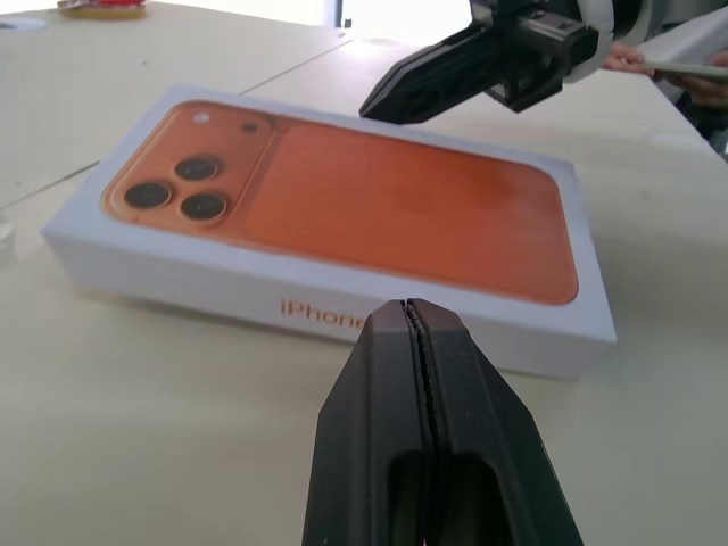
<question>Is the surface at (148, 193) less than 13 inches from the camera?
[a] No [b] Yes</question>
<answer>[b]</answer>
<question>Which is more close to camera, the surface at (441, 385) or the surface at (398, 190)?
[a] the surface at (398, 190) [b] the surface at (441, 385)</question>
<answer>[b]</answer>
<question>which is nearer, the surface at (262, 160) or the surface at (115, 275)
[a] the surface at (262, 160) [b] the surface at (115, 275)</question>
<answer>[b]</answer>
